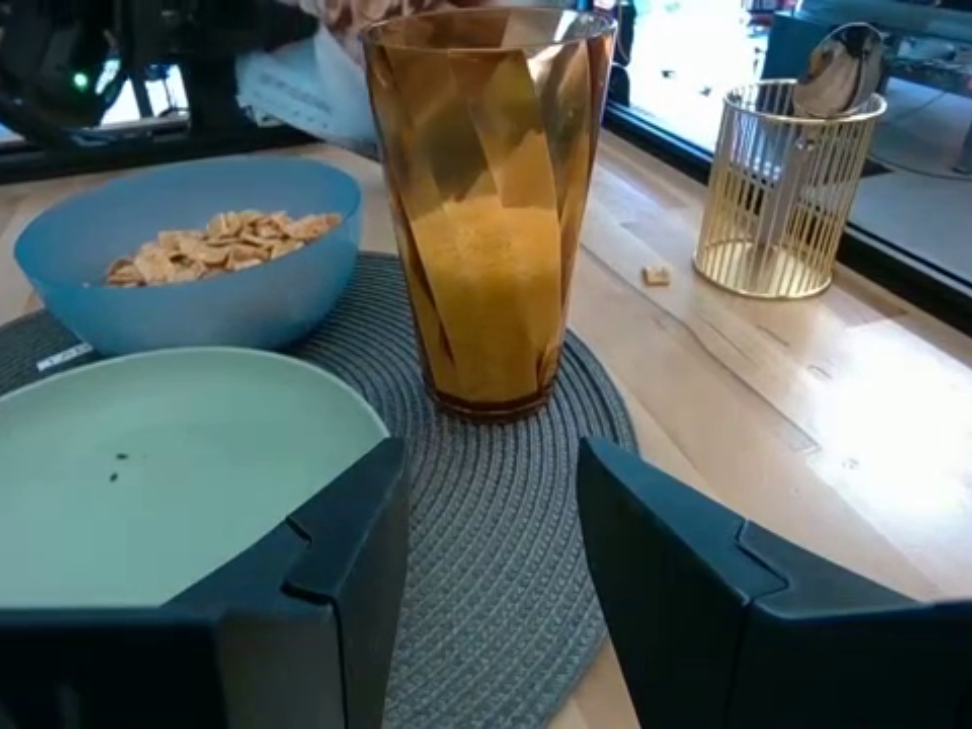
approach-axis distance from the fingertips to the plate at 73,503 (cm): 13
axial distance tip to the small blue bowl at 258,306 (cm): 20
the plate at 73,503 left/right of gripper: left
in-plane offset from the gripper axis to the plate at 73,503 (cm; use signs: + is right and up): -16, -9
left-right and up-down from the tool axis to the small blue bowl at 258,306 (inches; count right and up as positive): -4, -1
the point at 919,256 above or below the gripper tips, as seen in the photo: above
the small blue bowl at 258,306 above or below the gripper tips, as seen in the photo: above
